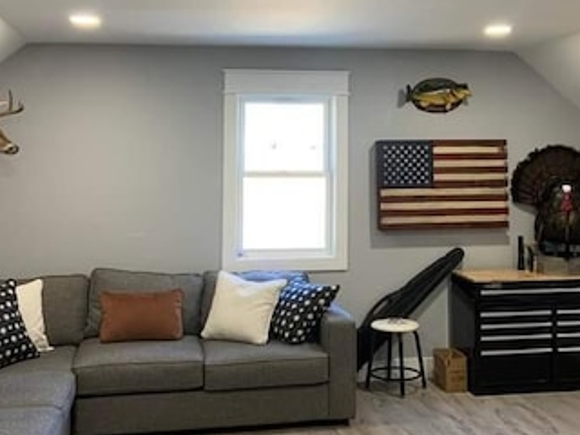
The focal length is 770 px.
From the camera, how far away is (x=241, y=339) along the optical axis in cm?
492

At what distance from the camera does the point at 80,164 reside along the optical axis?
5.48 meters

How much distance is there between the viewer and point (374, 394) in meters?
5.46

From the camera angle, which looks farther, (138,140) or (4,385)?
(138,140)

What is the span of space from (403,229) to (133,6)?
2.65m

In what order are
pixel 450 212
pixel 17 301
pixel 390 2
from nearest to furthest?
pixel 390 2 < pixel 17 301 < pixel 450 212

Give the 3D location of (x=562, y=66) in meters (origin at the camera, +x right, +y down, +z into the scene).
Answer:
(1.98, -1.10, 5.43)

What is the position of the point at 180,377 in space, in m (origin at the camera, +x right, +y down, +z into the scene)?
(-0.63, 0.92, 4.64)

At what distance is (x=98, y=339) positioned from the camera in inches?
201

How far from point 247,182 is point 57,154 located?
1.35 metres

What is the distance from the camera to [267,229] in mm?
5793

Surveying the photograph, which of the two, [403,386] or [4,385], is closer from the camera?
[4,385]

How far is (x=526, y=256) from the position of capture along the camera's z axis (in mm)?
5791

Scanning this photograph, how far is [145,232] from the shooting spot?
5560 mm

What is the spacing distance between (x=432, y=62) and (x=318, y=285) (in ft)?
6.24

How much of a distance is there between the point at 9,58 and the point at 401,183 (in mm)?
2906

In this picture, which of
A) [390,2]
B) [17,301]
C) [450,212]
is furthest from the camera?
[450,212]

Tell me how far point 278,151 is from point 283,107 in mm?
331

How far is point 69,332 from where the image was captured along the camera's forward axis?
513cm

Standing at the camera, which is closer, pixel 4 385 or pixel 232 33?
pixel 4 385

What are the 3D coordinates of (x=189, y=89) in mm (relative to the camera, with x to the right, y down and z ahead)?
(-723, -923, 5523)

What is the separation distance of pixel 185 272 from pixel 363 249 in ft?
4.29

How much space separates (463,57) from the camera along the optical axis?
18.9 ft
